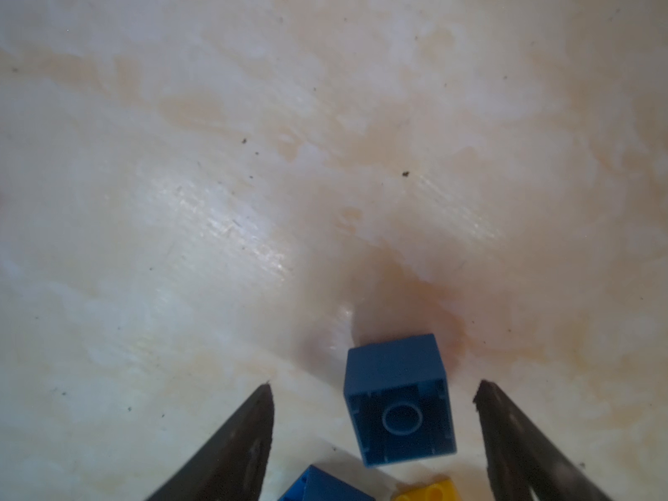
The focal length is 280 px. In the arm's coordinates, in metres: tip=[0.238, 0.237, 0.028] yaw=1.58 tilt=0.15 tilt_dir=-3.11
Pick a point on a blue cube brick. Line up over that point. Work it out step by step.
Blue cube brick: pixel (395, 380)
Spot straight below the gripper: (371, 399)
Gap right in the image ~ 0.007 m
Gap up in the image ~ 0.011 m
Image right, in the arm's axes = (cos(yaw), sin(yaw)) = (cos(1.58), sin(1.58)) = (-0.009, 1.000)
Image up, in the arm's axes = (-sin(yaw), cos(yaw)) = (-1.000, -0.009)
Move = gap right * image right + gap up * image up = 0.007 * (-0.009, 1.000) + 0.011 * (-1.000, -0.009) = (-0.011, 0.007) m
New position = tip + move = (0.238, 0.237) + (-0.011, 0.007) = (0.227, 0.244) m
Distance to move = sqrt((-0.011)**2 + 0.007**2) = 0.013 m
Already lined up (within 0.02 m)? 0.013 < 0.02, so yes
